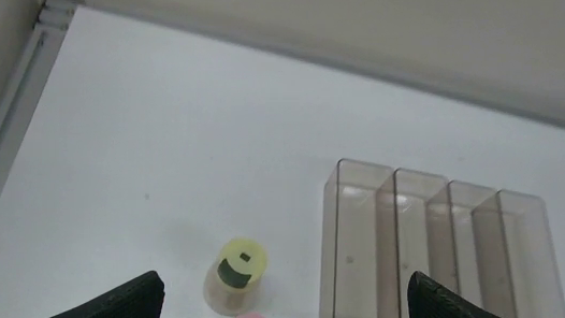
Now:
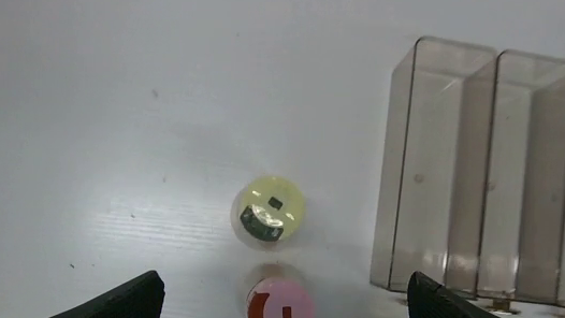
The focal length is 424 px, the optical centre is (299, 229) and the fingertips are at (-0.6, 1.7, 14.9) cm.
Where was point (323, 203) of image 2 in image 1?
[277, 278]
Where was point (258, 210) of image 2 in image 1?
[232, 262]
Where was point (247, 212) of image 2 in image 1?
[223, 264]
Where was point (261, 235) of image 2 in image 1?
[233, 283]
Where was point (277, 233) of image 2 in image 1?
[246, 279]
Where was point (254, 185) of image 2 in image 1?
[229, 244]
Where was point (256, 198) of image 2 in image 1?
[230, 253]
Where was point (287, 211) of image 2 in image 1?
[253, 263]
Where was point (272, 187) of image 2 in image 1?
[243, 245]
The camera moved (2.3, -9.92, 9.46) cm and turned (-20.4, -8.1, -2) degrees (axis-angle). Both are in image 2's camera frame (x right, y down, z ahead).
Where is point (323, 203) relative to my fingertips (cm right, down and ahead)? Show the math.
Same point in image 1: (277, 278)
Lens distortion: small
With the camera's turn undone = (277, 278) rotated by (20.4, 8.1, 2) degrees = (339, 125)
Shift in y = 125 − 203 = -78 px
Pixels from centre = 125 − 229 = -104 px
Depth = (focal length × move down − pixels from centre × move ahead) ÷ shift = (424 × (-9.92) − (-104) × 9.46) ÷ (-78) = (-4206.08 − (-983.84)) ÷ (-78) = -3222.24 ÷ (-78) = 41.3 cm
Right of the camera = (x − centre x) × depth ÷ focal length = (323 − 299) × 41.3 ÷ 424 = 2.3 cm
Down from the camera = (y − centre y) × depth ÷ focal length = (203 − 229) × 41.3 ÷ 424 = -2.5 cm
Offset = (right, down, depth) − fingertips = (2.3, -2.5, 41.3) − (-0.6, 1.7, 14.9) = (2.9, -4.2, 26.4) cm
Between the fingers? no
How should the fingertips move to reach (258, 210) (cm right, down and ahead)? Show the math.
Same point in image 1: (232, 262)
Lens distortion: small
With the camera's turn undone = (232, 262) rotated by (20.4, 8.1, 2) degrees = (293, 107)
Shift in y = 107 − 210 = -103 px
Pixels from centre = 107 − 229 = -122 px
Depth = (focal length × move down − pixels from centre × move ahead) ÷ shift = (424 × (-9.92) − (-122) × 9.46) ÷ (-103) = (-4206.08 − (-1154.12)) ÷ (-103) = -3051.96 ÷ (-103) = 29.6 cm
Right of the camera = (x − centre x) × depth ÷ focal length = (258 − 299) × 29.6 ÷ 424 = -2.9 cm
Down from the camera = (y − centre y) × depth ÷ focal length = (210 − 229) × 29.6 ÷ 424 = -1.3 cm
Offset = (right, down, depth) − fingertips = (-2.9, -1.3, 29.6) − (-0.6, 1.7, 14.9) = (-2.3, -3.0, 14.7) cm
Between the fingers? no
